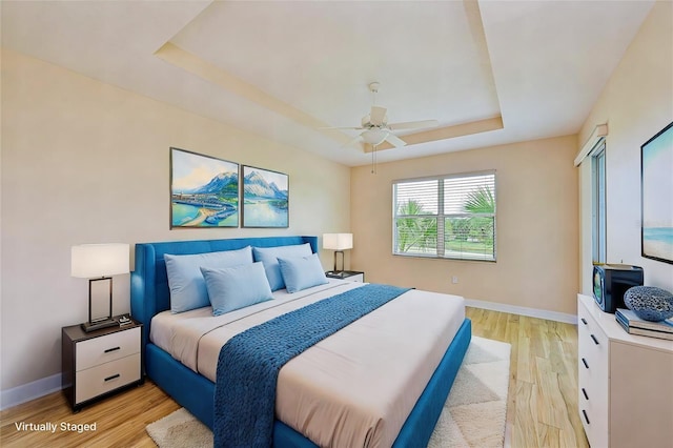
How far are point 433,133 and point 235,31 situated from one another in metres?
2.97

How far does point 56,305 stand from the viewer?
2.21 m

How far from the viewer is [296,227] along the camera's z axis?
442 cm

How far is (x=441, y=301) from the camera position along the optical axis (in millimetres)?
2715

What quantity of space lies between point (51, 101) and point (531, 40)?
3565 millimetres

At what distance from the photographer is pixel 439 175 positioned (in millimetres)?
4758

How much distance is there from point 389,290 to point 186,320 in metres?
1.97

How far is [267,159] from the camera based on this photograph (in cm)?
391

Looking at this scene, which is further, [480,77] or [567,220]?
[567,220]

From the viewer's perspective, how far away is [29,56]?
206 cm

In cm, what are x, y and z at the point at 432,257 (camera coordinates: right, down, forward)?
(167, 57, 483)

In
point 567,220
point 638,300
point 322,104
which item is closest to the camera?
point 638,300

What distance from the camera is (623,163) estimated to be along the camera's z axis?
2086 mm

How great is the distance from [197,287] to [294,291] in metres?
1.00

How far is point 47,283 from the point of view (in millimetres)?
2160

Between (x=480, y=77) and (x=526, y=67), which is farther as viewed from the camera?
(x=480, y=77)

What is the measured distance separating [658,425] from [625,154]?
1.78 m

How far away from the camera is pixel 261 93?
115 inches

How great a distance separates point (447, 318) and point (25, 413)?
3.14 metres

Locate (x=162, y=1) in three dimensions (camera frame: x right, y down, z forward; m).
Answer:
(-0.99, -1.27, 1.59)

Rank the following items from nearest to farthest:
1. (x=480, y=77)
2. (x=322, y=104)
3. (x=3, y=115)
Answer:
(x=3, y=115) < (x=480, y=77) < (x=322, y=104)

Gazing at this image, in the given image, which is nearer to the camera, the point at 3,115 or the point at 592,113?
the point at 3,115

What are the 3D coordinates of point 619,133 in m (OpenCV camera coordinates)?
(2.18, -0.70, 2.14)
